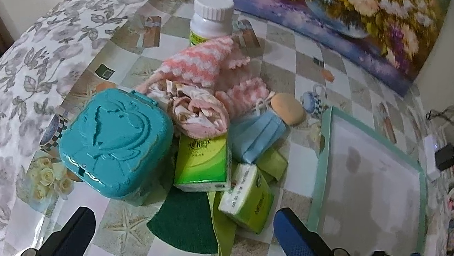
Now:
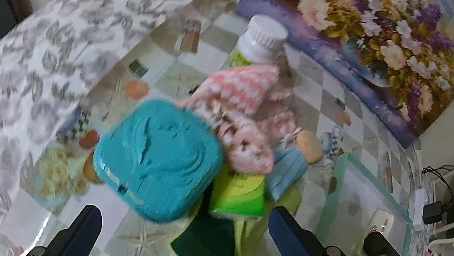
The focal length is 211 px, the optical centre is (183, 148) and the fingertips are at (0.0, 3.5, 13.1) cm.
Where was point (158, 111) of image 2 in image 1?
[107, 98]
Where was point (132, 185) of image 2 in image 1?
[88, 166]
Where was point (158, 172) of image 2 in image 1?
[108, 150]
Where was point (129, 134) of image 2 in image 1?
[83, 124]
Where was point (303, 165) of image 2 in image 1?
[281, 127]
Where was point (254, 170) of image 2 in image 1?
[208, 134]
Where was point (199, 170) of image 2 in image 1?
[146, 141]
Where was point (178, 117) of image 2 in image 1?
[125, 99]
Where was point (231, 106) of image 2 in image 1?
[186, 81]
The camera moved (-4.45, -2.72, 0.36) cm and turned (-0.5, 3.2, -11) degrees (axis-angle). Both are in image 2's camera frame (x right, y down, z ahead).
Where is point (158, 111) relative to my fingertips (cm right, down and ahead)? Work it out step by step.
Same point in image 1: (107, 98)
Lens distortion: too large to triangulate
Depth ~ 15.8 cm
Right of the camera = (x - centre x) * depth / focal length = (158 - 183) * 15.8 / 211 = -1.9 cm
Down from the camera = (y - centre y) * depth / focal length = (111 - 148) * 15.8 / 211 = -2.8 cm
Offset = (right, down, depth) - fingertips = (-1.9, -2.8, 15.8) - (0.0, 3.5, 13.1) = (-1.9, -6.3, 2.7) cm
Is that point where the fingertips would close? no
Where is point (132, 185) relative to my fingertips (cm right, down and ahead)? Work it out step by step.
Same point in image 1: (88, 166)
Lens distortion: too large to triangulate
Depth ~ 13.6 cm
Right of the camera ~ -3.4 cm
Down from the camera ~ 2.5 cm
Offset = (right, down, depth) - fingertips = (-3.4, 2.5, 13.6) - (0.0, 3.5, 13.1) = (-3.4, -1.0, 0.5) cm
Is that point where the fingertips would close? maybe
